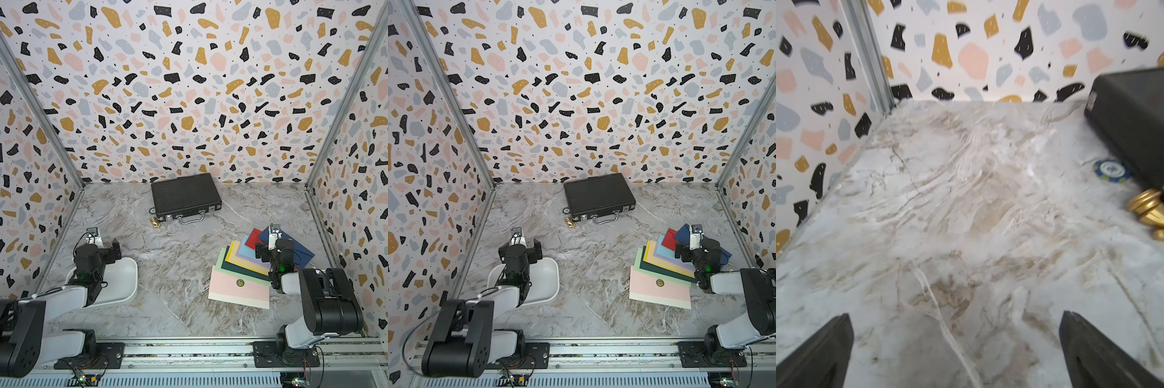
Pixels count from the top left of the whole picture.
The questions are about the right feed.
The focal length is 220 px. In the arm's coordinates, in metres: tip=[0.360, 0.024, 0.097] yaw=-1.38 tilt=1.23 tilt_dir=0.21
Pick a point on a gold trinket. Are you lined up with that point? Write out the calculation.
Gold trinket: at (1153, 216)
Where the gripper would land if lowered straight down: (965, 365)
Gap right in the image ≈ 0.184 m
Gap up in the image ≈ 0.103 m
Image right, in the arm's axes = (cos(yaw), sin(yaw)) = (cos(-1.38), sin(-1.38)) = (0.190, -0.982)
Image up, in the arm's axes = (-sin(yaw), cos(yaw)) = (0.982, 0.190)
Move = gap right × image right + gap up × image up = 0.184 × (0.190, -0.982) + 0.103 × (0.982, 0.190) = (0.136, -0.161) m
New position = tip + move = (0.360, 0.024) + (0.136, -0.161) = (0.496, -0.137) m
Distance to move = √(0.136² + (-0.161)²) = 0.211 m
Lined up (within 0.02 m)? 0.211 ≥ 0.02, so no
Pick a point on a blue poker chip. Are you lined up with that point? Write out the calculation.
Blue poker chip: at (1110, 171)
Where the gripper would land if lowered straight down: (965, 365)
Gap right in the image ≈ 0.186 m
Gap up in the image ≈ 0.180 m
Image right, in the arm's axes = (cos(yaw), sin(yaw)) = (cos(-1.38), sin(-1.38)) = (0.190, -0.982)
Image up, in the arm's axes = (-sin(yaw), cos(yaw)) = (0.982, 0.190)
Move = gap right × image right + gap up × image up = 0.186 × (0.190, -0.982) + 0.180 × (0.982, 0.190) = (0.212, -0.148) m
New position = tip + move = (0.360, 0.024) + (0.212, -0.148) = (0.572, -0.124) m
Distance to move = √(0.212² + (-0.148)²) = 0.259 m
Lined up (within 0.02 m)? 0.259 ≥ 0.02, so no
